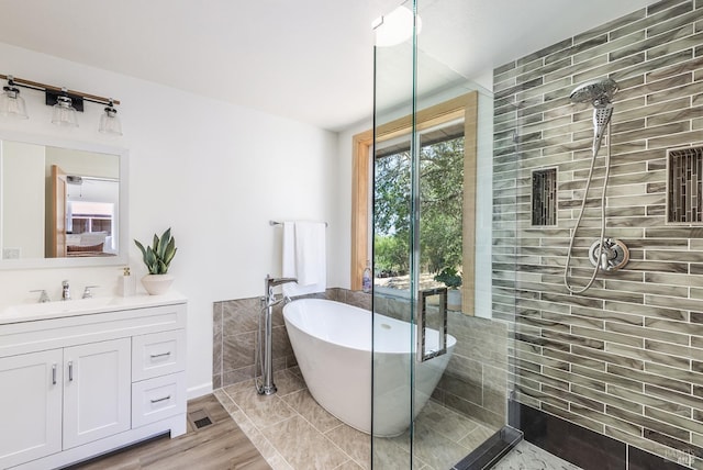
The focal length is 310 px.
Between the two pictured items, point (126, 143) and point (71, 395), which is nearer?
point (71, 395)

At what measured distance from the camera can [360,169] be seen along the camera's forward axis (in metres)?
3.12

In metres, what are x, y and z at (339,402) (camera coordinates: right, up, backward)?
(-0.08, -1.13, -2.11)

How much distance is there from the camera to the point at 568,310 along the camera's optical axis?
1.70m

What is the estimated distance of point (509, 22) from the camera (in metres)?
1.58

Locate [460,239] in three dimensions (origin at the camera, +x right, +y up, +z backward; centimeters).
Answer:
(62, -3, -176)

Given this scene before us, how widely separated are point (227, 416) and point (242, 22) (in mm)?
2471

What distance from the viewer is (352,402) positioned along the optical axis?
202cm

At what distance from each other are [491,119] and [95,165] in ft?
8.57

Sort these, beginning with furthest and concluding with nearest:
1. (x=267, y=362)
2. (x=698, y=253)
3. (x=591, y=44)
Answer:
(x=267, y=362) → (x=591, y=44) → (x=698, y=253)

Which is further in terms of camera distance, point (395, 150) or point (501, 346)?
point (501, 346)

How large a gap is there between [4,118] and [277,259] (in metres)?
1.97

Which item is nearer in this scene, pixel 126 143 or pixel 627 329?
pixel 627 329

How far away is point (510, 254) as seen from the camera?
6.26 feet

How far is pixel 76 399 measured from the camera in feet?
5.54

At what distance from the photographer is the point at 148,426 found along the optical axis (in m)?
1.90

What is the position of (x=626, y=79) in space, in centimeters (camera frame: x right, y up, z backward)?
(132, 75, -150)

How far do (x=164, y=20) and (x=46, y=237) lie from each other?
1515 mm

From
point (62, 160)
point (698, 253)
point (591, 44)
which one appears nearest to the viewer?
point (698, 253)

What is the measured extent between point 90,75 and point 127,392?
6.73ft

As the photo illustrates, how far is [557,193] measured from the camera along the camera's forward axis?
1.74m

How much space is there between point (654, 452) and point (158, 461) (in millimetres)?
2508

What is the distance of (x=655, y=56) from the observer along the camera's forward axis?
4.65 ft
